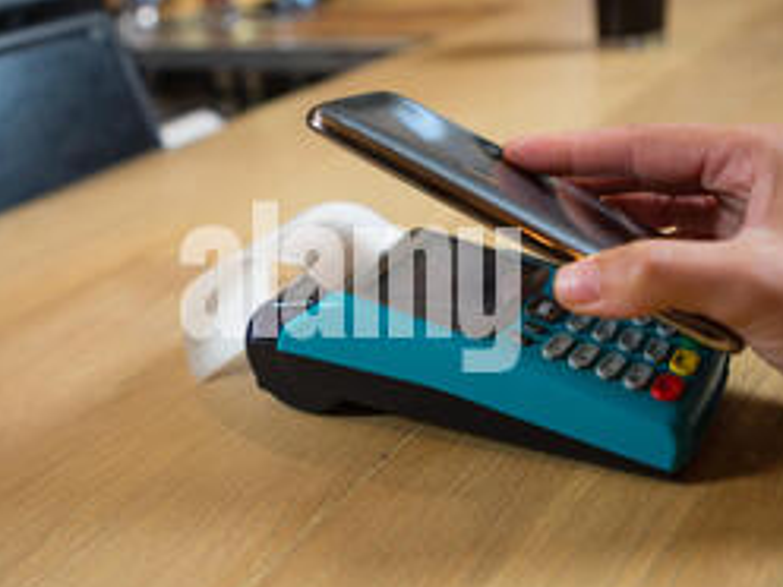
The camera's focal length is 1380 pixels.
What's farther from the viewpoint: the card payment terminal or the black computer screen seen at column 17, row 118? black computer screen
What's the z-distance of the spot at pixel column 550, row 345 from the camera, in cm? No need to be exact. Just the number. 48
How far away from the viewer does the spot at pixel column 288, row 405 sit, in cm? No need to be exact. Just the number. 54
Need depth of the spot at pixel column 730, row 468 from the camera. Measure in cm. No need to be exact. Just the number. 48
